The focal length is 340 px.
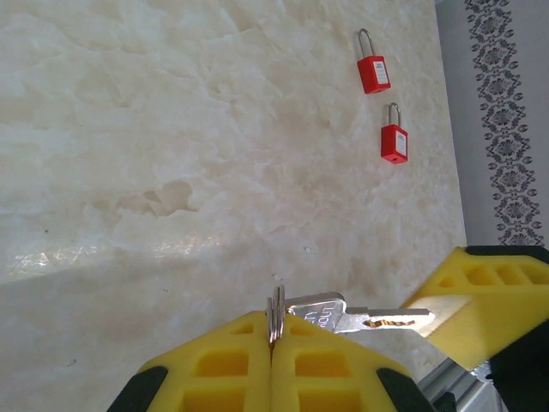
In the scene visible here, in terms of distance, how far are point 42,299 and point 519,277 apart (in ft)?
0.818

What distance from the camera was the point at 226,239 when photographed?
0.294 m

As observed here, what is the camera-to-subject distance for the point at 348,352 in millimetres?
70

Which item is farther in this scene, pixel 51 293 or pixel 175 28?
pixel 175 28

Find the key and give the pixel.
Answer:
[343, 316]

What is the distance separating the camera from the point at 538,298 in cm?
12.3

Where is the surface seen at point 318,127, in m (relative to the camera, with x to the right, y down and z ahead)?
(0.058, -0.094, 0.391)

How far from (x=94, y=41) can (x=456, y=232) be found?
0.625m

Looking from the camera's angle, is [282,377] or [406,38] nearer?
[282,377]

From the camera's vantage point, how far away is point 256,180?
324 millimetres

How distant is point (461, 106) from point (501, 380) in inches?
26.43

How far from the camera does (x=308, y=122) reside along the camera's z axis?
0.380 m

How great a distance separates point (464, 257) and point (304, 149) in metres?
0.254

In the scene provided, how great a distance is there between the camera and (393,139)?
0.465 meters

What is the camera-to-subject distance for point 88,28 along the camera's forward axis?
23.8cm

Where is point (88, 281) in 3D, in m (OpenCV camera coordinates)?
(-0.119, 0.048, 0.222)

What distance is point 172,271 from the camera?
261 mm

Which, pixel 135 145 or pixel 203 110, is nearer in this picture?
pixel 135 145
